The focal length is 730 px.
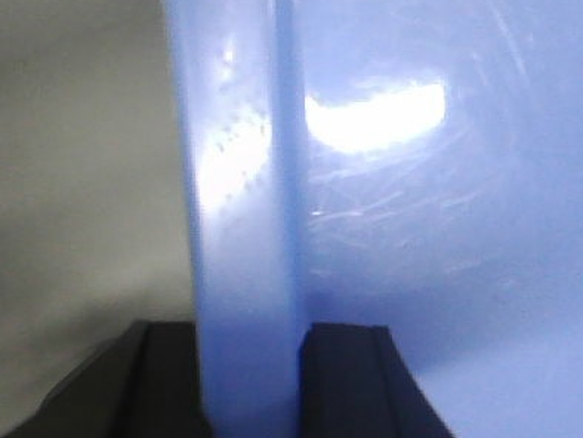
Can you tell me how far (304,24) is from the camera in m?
0.119

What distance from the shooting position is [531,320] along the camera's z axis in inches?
5.39

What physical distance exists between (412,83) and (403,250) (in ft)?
0.095

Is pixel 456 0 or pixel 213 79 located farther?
pixel 456 0

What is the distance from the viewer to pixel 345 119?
123mm

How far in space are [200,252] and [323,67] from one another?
4.5cm

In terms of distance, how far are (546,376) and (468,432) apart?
0.018m

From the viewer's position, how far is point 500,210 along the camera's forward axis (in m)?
0.131

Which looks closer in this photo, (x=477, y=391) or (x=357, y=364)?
(x=357, y=364)

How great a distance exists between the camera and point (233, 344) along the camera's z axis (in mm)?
91

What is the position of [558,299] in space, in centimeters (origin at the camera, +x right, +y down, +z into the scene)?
(4.8, 1.5, 13.6)

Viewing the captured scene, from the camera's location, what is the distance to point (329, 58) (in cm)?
12.0

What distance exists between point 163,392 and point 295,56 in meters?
0.058

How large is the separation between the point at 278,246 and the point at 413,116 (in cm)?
4.5

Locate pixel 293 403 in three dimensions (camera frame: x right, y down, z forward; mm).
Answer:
(0, 24, 95)

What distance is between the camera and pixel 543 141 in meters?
0.129

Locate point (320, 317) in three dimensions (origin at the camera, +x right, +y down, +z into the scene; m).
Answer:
(0.005, 0.018, 0.132)

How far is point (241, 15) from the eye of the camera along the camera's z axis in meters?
0.085

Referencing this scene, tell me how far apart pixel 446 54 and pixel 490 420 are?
0.231 feet

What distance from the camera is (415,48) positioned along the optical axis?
0.397 ft
